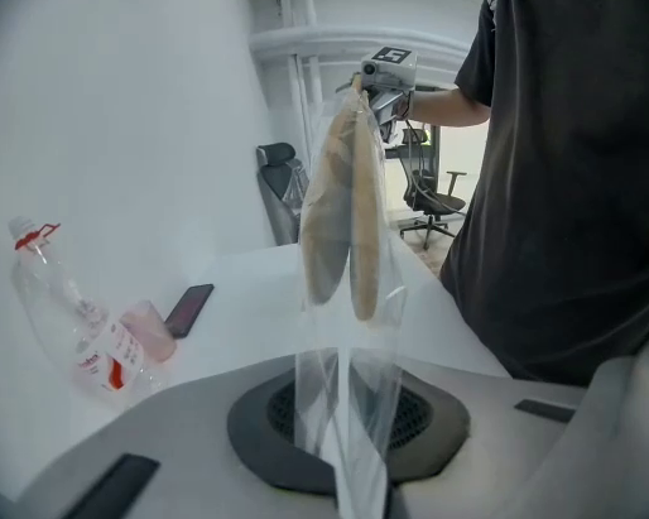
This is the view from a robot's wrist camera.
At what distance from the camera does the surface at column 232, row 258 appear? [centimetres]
Around 59.8 centimetres
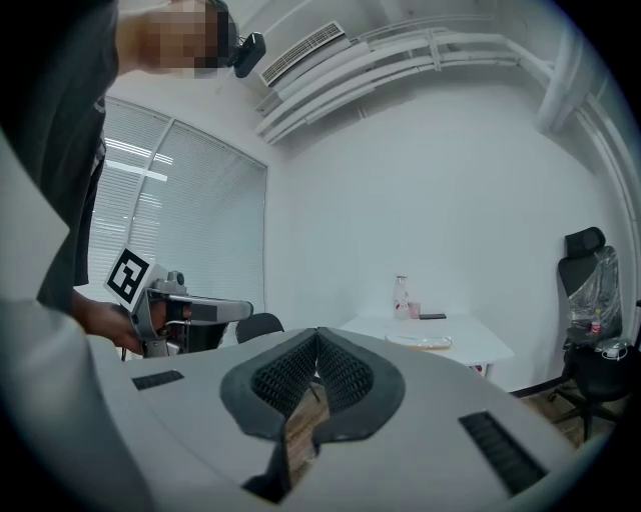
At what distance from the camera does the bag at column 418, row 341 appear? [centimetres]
Around 50.8 centimetres
